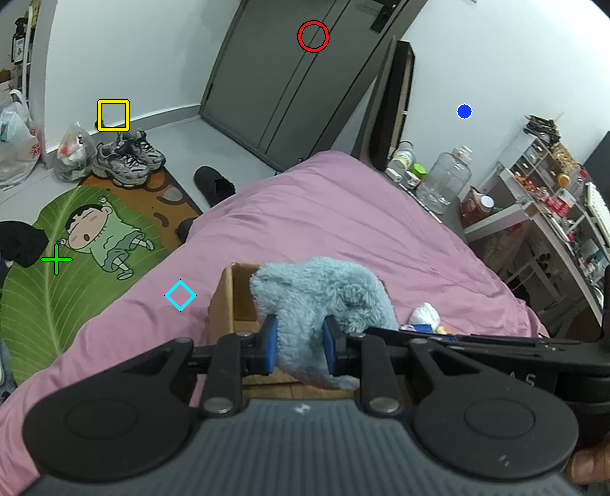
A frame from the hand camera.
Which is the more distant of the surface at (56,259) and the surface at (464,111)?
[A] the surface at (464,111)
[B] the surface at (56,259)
[A] the surface at (464,111)
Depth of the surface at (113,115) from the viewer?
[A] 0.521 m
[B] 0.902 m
[B] 0.902 m
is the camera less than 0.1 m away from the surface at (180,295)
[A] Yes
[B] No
[B] No
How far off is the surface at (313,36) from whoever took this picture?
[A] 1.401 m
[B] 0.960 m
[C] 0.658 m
[B] 0.960 m
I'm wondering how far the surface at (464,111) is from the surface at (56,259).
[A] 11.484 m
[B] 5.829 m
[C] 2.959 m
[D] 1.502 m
[D] 1.502 m
